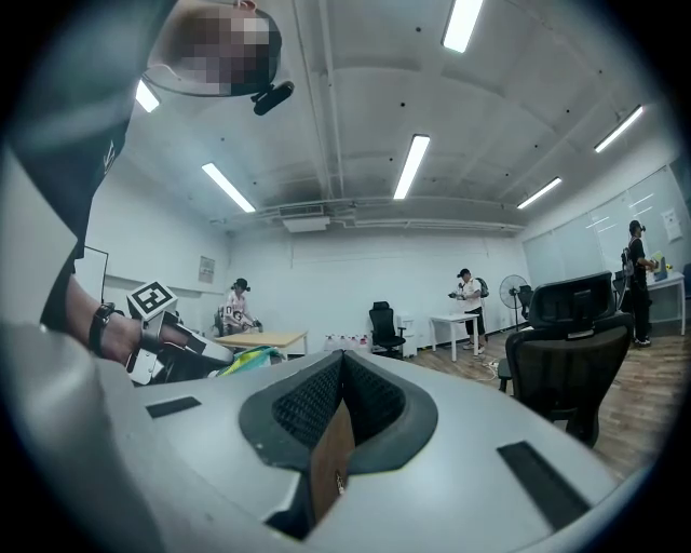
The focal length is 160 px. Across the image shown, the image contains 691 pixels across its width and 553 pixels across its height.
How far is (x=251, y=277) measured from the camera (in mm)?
3714

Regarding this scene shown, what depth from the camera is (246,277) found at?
3.723 m

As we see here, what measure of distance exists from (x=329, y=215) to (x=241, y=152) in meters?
2.023

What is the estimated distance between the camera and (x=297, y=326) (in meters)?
3.421

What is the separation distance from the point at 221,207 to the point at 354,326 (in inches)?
158.86

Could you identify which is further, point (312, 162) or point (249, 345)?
point (312, 162)

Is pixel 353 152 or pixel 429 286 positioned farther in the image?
pixel 429 286

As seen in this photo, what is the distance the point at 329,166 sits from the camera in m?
2.722

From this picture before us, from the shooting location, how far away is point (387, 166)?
2.840 m

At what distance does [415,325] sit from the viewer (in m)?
3.299

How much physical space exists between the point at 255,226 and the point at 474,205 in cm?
607.1

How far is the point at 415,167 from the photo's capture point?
1.843m

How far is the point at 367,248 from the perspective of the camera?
12.101 ft

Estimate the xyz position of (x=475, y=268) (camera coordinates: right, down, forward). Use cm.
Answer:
(326.9, -12.3, 343.4)

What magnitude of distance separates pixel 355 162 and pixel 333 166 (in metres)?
0.433

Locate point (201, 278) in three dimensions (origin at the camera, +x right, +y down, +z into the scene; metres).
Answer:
(-3.165, 0.106, 2.922)

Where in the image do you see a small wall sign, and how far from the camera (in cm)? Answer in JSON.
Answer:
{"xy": [205, 268], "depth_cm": 306.2}

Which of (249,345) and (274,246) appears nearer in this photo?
(249,345)
